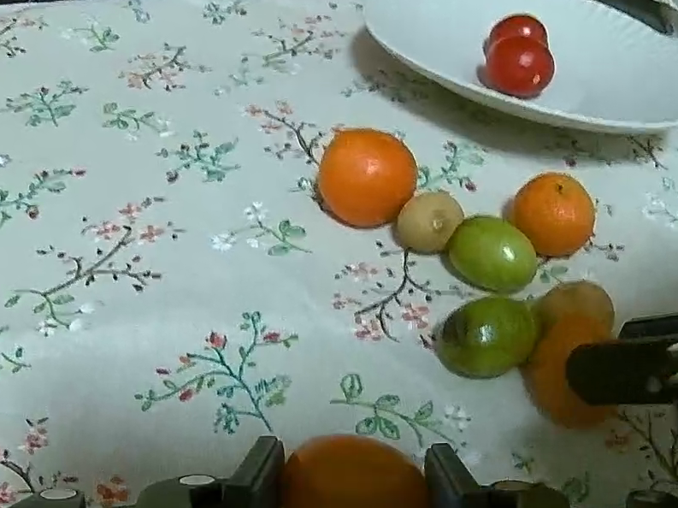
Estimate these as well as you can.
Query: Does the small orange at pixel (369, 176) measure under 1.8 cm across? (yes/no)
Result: No
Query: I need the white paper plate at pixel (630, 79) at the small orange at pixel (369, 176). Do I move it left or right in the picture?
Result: Left
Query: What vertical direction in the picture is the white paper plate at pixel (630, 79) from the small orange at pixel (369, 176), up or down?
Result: Up
